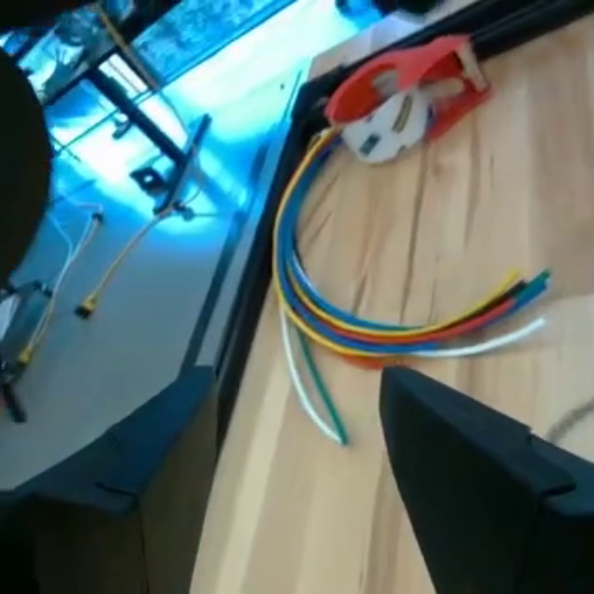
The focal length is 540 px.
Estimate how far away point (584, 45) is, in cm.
41.0
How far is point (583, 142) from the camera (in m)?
0.364
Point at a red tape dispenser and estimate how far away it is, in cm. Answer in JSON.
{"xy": [410, 93], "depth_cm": 44.8}
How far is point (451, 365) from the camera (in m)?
0.334
